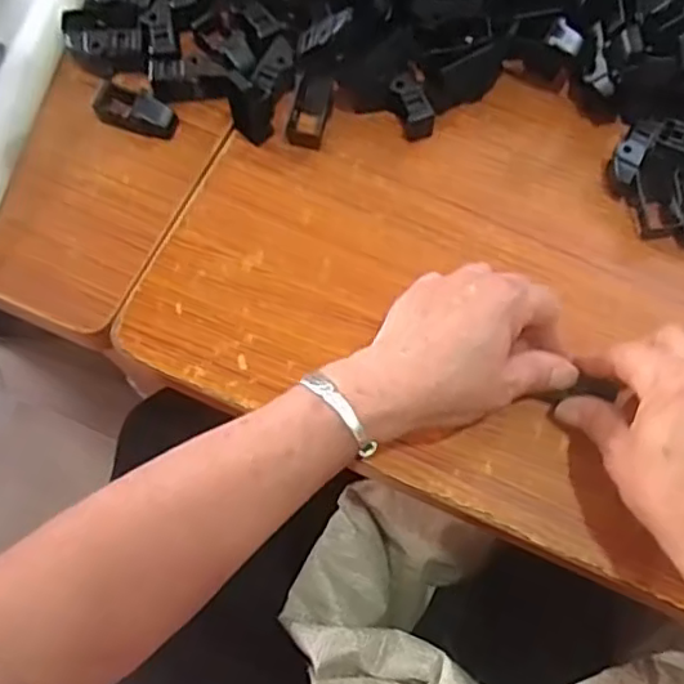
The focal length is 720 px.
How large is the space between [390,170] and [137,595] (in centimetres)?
31.1

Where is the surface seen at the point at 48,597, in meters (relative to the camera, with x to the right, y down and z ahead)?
(-0.118, 0.106, 0.296)

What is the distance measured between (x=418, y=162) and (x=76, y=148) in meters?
0.220

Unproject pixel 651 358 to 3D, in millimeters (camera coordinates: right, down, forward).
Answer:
(158, 10, 351)

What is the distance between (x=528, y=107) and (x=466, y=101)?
0.043 m

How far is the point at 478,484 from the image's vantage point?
0.407m

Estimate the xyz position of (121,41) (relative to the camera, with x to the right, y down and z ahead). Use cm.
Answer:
(-13.9, -19.0, 51.4)

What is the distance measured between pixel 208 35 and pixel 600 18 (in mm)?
262

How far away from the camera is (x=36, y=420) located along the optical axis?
3.749 feet

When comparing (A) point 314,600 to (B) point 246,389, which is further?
(A) point 314,600

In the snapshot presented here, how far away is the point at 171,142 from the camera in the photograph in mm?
505

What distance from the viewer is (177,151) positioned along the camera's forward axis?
502 mm

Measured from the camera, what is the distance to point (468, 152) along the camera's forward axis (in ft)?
1.618

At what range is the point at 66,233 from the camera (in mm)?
482

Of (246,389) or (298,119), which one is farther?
(298,119)

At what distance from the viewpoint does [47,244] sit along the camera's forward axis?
1.573 ft

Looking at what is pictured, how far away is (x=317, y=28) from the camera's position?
1.633 feet

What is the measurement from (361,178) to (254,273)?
96 millimetres

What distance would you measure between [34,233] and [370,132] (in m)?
0.224

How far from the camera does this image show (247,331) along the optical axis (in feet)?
1.481
